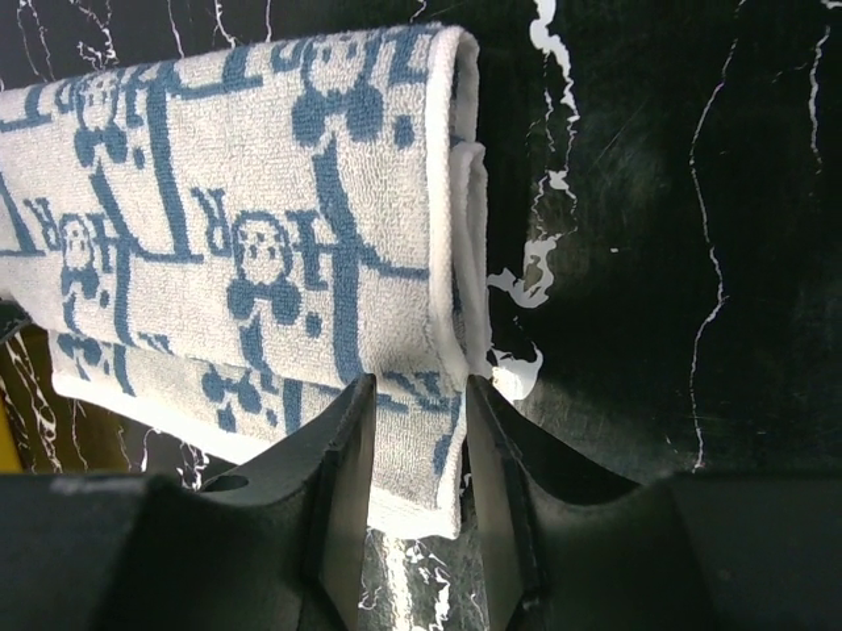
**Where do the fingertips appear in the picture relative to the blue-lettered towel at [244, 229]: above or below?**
The fingertips appear below the blue-lettered towel at [244, 229] in the picture.

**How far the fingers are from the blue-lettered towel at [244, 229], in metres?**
Distance from the fingertips to the blue-lettered towel: 0.08 meters.

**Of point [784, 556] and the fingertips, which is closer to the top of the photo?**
The fingertips are nearer the top of the photo than point [784, 556].

